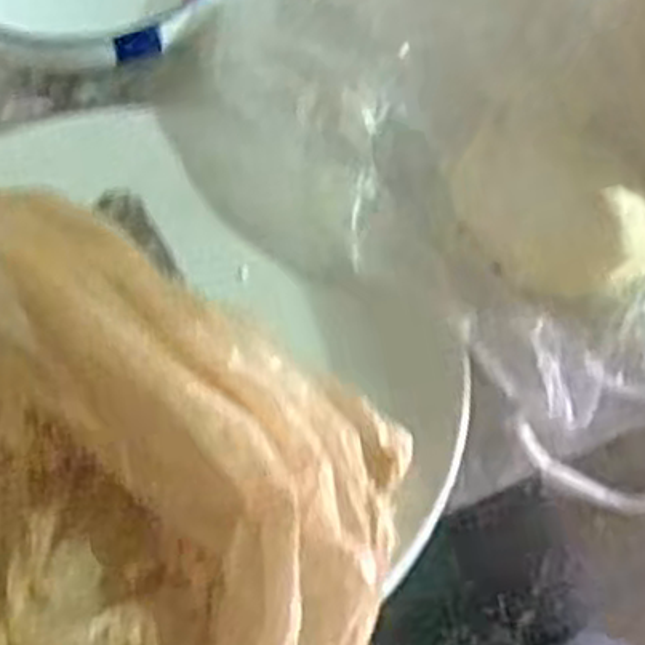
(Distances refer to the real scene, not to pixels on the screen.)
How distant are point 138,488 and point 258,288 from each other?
0.13m

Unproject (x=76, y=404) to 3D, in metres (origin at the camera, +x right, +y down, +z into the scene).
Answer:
(-0.090, 0.030, 0.409)

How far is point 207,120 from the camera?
1.758 ft

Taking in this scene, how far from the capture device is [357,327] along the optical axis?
48.0cm

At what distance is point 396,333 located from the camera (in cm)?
47.2

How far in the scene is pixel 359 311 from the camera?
1.579 ft

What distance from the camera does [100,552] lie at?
0.42 m

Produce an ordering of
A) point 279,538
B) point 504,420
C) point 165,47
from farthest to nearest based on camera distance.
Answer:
1. point 165,47
2. point 504,420
3. point 279,538

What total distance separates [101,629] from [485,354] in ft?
0.61

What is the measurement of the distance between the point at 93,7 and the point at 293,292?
0.23m

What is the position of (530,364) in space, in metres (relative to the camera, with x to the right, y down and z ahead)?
(0.084, 0.016, 0.460)

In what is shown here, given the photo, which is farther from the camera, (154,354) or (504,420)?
(504,420)

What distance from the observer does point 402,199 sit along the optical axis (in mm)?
503

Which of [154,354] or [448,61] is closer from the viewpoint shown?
[154,354]

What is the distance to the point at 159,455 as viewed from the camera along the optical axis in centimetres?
40.0

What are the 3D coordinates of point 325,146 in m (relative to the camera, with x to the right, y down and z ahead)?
(0.001, -0.079, 0.499)

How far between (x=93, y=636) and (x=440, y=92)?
0.29m

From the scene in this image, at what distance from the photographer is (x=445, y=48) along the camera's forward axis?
530 millimetres

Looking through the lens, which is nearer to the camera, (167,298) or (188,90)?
(167,298)

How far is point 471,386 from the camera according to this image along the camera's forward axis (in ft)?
1.52

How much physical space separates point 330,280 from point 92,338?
0.418 feet

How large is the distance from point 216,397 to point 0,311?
9.3 cm

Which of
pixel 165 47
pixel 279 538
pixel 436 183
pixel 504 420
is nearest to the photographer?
pixel 279 538
